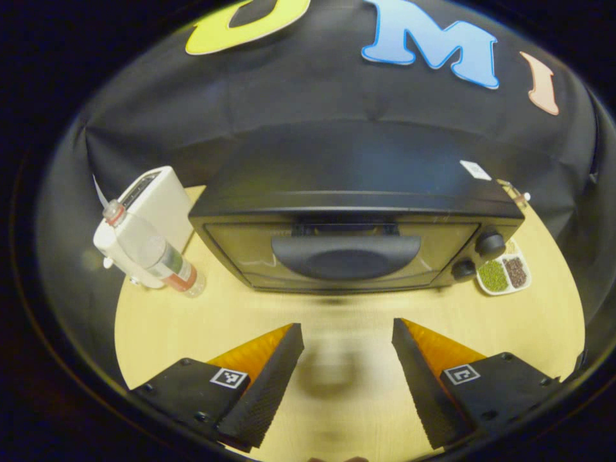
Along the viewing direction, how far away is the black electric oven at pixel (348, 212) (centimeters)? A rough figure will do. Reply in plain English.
The depth at the black electric oven at pixel (348, 212) is 13cm.
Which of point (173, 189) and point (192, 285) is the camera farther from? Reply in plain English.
Comparing how far point (173, 189) and point (192, 285) are from the camera, the farther is point (173, 189).
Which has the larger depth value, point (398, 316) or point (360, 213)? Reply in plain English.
Depth comparison of point (398, 316) and point (360, 213): the farther is point (398, 316).
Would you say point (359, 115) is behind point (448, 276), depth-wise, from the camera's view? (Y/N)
Y.
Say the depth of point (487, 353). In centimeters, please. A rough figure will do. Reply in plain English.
Point (487, 353) sits 15cm from the camera.
